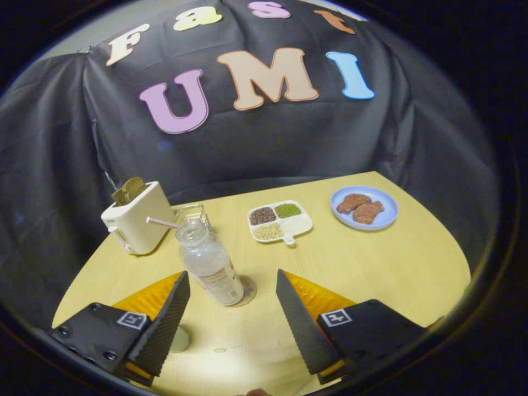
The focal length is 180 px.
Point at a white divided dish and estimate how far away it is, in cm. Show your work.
Pixel: (295, 224)
Endpoints: (250, 231), (309, 217)
Apparent size = √((309 − 250)² + (231 − 217)²) = 61 px
Physical size ≈ 16.0 cm
Depth = focal length × physical size / apparent size = 180 × 16.0 / 61 = 47.2 cm
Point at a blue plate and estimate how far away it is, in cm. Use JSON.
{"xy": [385, 218], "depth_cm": 34.7}
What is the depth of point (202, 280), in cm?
21.5
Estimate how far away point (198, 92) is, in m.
0.595
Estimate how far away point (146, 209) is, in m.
0.474
